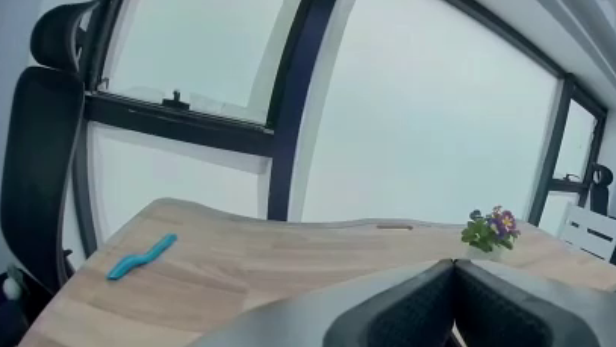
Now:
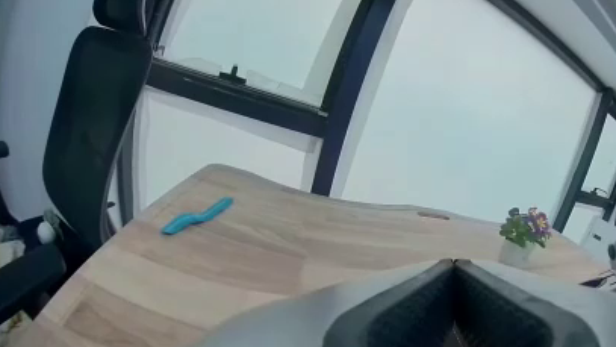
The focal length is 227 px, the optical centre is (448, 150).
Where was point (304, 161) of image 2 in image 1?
[257, 183]
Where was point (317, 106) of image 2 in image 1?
[262, 124]
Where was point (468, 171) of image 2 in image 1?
[433, 174]
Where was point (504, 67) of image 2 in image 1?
[459, 62]
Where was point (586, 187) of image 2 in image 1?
[558, 174]
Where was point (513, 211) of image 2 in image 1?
[475, 213]
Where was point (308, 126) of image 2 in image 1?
[255, 146]
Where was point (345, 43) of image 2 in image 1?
[285, 54]
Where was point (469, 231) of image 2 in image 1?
[434, 238]
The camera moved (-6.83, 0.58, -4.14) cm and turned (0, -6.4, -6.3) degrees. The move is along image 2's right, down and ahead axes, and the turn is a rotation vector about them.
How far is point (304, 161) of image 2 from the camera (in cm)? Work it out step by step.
Same point in image 1: (257, 183)
Lens distortion: too large to triangulate
Depth by eye ≈ 82.8 cm
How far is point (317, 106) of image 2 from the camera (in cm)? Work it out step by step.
Same point in image 1: (262, 124)
Lens distortion: too large to triangulate
Depth by eye ≈ 80.0 cm
